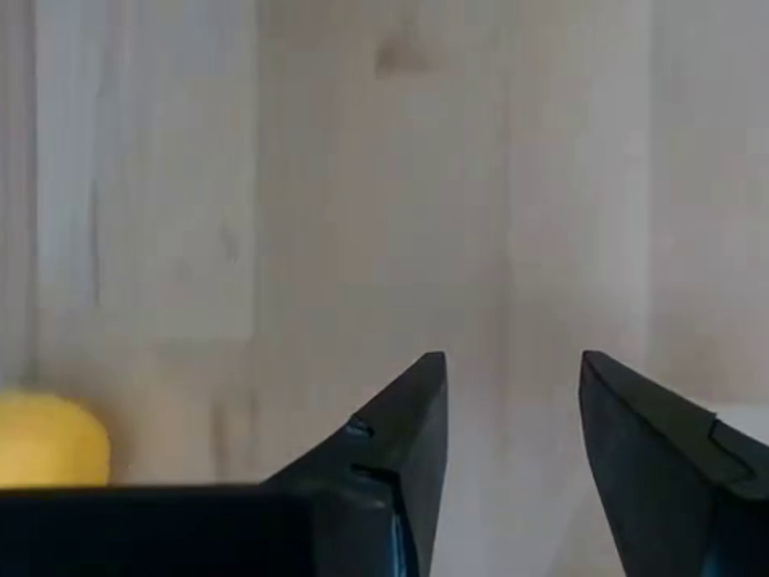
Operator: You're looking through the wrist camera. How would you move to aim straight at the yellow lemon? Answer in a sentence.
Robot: To line the gripper up with the yellow lemon, it should move 5.6 inches left and 1.7 inches down.
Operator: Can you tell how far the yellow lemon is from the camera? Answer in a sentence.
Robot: In camera coordinates, the yellow lemon has a depth of 6.2 inches.
